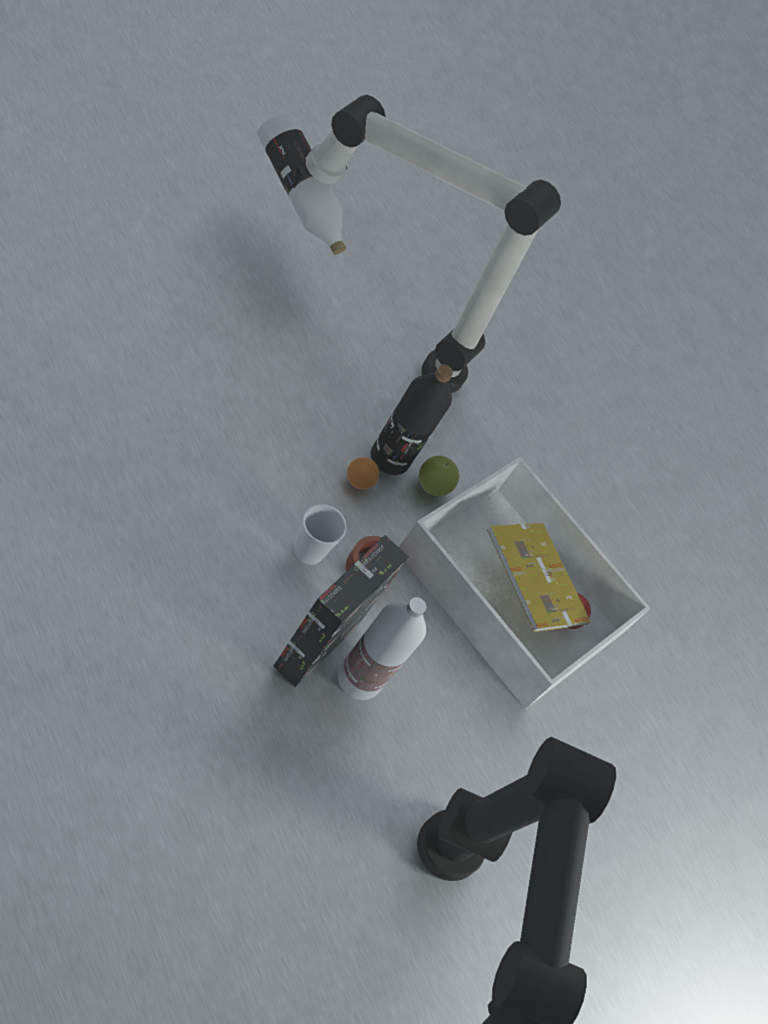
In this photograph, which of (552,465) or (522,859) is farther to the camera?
(552,465)

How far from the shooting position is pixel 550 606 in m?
2.687

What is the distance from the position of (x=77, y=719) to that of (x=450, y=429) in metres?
1.031

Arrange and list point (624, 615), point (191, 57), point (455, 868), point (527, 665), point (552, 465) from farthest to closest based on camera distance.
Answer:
point (191, 57), point (552, 465), point (624, 615), point (527, 665), point (455, 868)

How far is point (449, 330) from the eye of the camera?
10.197ft

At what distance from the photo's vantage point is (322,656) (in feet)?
8.255

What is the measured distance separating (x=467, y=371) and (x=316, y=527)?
56.4cm

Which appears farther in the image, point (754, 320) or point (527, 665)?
point (754, 320)

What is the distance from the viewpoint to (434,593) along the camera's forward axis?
273.9cm

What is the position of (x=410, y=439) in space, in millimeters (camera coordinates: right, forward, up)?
(52, 2747, 142)

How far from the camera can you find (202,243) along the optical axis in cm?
299.6

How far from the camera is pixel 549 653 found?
276.6 centimetres

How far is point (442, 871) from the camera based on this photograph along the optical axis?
7.976 feet

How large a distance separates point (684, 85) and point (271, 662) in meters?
2.197

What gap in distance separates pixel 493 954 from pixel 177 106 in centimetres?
196.0

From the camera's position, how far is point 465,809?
7.677 feet

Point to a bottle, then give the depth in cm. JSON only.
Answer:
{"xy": [383, 649], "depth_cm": 241.3}

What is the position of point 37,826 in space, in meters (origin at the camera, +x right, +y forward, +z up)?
(-0.563, 2.272, -0.511)
